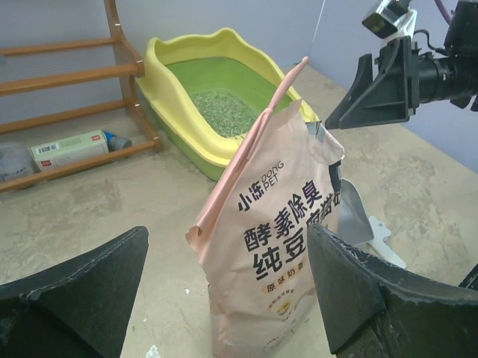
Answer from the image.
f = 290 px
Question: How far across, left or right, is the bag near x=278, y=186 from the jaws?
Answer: 1.5 in to the right

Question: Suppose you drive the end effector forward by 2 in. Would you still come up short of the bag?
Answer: yes

